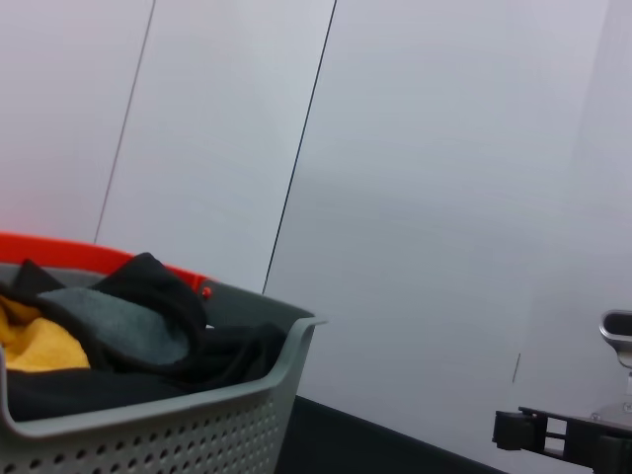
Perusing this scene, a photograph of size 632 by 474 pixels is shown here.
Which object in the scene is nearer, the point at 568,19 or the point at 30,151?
the point at 30,151

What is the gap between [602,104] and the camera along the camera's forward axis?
2.797 ft

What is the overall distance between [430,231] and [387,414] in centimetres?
27.7

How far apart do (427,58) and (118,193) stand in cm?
54.2

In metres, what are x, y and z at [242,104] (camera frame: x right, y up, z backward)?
(-0.086, 0.175, -0.777)

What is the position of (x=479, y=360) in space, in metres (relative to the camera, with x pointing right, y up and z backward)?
(0.242, -0.173, -0.863)

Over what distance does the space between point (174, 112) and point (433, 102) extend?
1.409 ft

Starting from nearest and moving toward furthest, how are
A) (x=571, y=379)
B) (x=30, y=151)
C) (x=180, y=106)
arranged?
(x=30, y=151), (x=180, y=106), (x=571, y=379)

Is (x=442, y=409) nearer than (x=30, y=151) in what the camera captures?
No

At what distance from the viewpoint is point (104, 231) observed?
0.595 metres

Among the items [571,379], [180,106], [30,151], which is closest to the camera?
[30,151]

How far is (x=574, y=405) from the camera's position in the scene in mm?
824

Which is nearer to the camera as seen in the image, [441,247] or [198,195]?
[198,195]

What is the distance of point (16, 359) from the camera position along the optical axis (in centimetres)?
26.8

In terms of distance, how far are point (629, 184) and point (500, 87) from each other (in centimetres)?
22.5

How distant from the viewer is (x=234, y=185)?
2.625 ft

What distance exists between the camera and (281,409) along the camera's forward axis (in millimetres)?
390

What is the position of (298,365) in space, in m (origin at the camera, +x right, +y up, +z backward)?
(-0.007, -0.083, -0.394)

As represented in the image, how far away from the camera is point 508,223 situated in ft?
2.858

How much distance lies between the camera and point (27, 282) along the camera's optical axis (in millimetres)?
444

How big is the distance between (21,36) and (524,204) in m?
0.673

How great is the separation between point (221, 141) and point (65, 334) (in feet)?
1.611

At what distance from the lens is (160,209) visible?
2.191ft
